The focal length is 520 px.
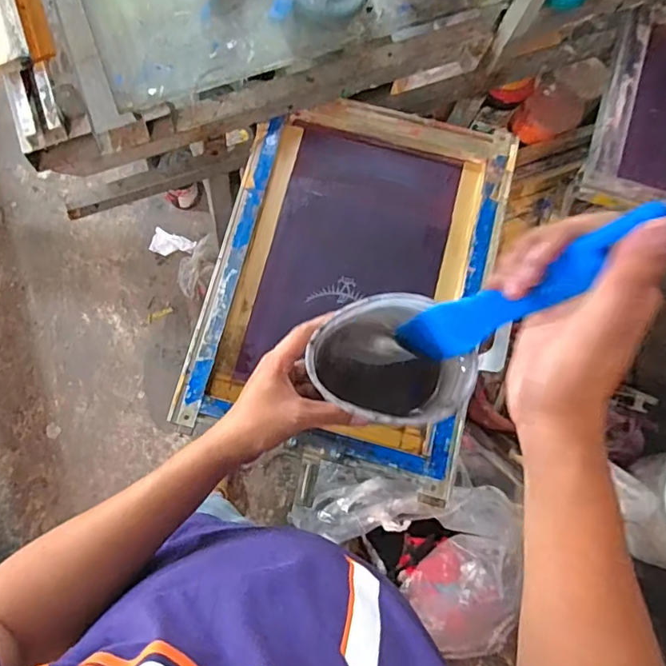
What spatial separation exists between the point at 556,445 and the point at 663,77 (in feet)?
2.803

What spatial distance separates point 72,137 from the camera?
65.1 cm

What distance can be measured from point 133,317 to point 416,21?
1.020 metres

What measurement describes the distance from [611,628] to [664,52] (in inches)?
36.99

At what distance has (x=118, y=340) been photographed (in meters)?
1.372

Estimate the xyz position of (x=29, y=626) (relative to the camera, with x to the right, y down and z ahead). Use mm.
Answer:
(-215, 207, 330)

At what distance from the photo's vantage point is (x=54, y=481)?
124.0cm

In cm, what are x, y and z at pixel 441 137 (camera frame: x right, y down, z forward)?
(15.2, -29.7, 82.3)

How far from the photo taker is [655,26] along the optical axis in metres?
0.920

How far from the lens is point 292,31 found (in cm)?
73.3

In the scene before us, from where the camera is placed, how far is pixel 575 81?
1227 millimetres

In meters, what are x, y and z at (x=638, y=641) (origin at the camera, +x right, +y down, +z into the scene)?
(0.156, 0.164, 0.311)

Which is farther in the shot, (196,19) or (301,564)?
(196,19)

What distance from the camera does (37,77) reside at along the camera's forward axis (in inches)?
24.72

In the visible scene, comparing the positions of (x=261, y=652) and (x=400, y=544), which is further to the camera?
(x=400, y=544)

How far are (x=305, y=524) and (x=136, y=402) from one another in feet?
1.798

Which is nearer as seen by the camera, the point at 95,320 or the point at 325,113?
the point at 325,113

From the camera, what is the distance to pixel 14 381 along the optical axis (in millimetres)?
1286

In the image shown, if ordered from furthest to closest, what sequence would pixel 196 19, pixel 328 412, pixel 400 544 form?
pixel 400 544 > pixel 196 19 > pixel 328 412

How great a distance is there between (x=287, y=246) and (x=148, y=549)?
0.497 metres

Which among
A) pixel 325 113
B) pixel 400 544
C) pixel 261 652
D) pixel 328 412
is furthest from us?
pixel 400 544

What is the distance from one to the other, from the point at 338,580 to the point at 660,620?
1.336 meters

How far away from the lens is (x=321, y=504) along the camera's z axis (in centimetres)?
122.8
